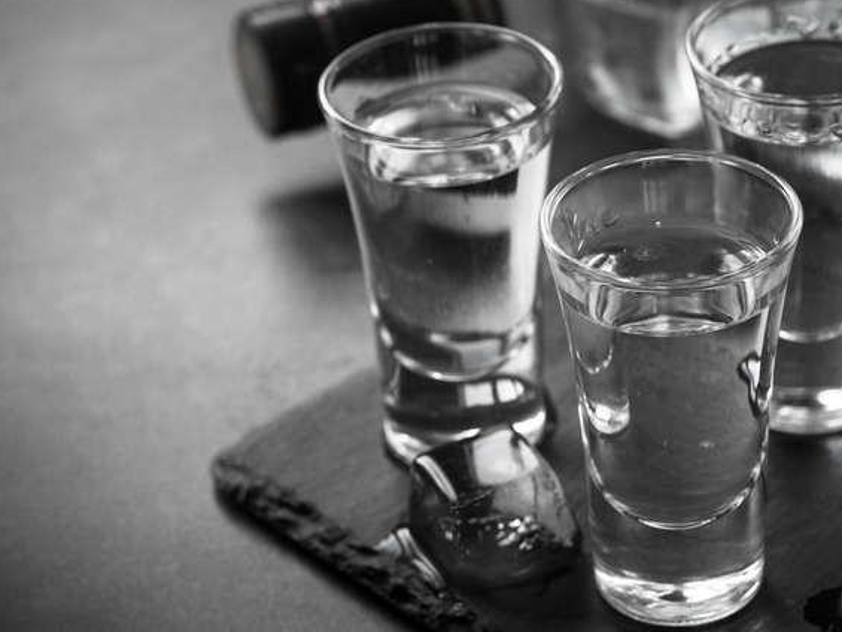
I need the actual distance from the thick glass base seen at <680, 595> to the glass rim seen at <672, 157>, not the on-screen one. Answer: Around 8 cm.
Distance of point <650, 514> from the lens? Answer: Depth: 48 cm.
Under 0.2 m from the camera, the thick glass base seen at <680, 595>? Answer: No
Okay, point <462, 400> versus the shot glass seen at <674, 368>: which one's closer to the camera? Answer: Looks like the shot glass seen at <674, 368>.
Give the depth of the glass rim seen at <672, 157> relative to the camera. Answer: The glass rim seen at <672, 157> sits about 48 cm away.
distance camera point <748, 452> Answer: 48 cm from the camera.
